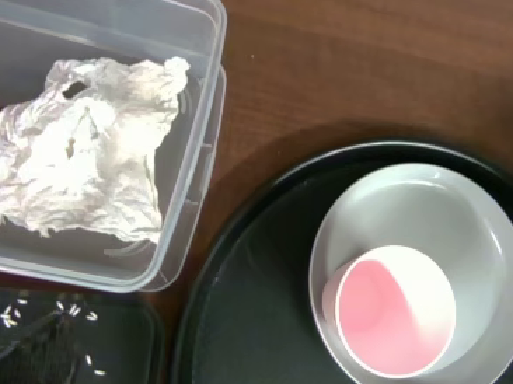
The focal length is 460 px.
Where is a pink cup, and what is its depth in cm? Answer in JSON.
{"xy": [388, 300], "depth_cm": 28.6}
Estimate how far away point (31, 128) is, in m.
0.287
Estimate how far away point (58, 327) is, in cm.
8.8
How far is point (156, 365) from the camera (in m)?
0.318
